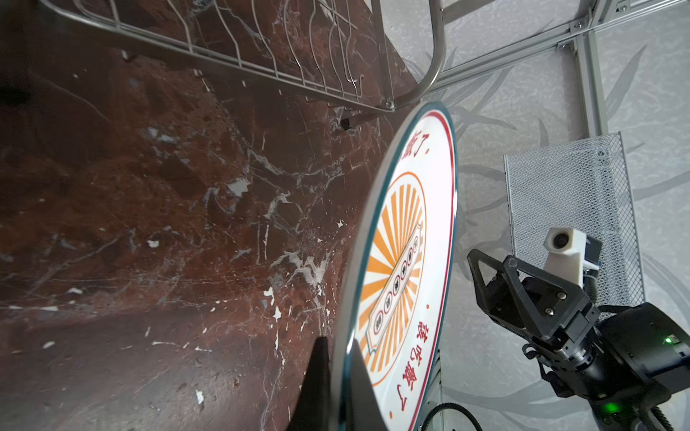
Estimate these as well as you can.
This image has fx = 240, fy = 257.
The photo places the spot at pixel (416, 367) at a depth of 19.2 centimetres.
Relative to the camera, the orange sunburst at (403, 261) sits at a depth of 15.7 centimetres.
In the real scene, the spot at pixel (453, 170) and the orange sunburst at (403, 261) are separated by 8.6 centimetres, point to point.
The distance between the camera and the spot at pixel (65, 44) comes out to 14.0 centimetres.
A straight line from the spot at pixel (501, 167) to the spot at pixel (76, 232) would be 76.3 centimetres long.
